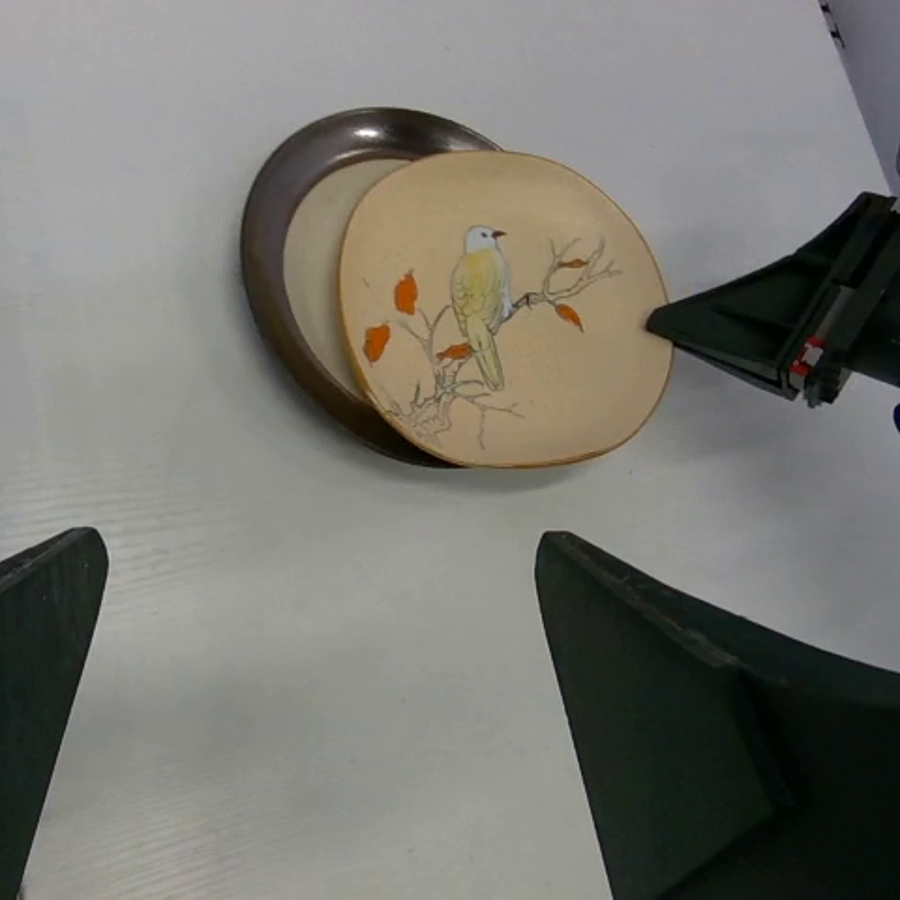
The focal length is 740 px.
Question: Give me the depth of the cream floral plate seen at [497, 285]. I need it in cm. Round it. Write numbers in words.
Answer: forty-three centimetres

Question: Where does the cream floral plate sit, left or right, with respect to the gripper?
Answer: right

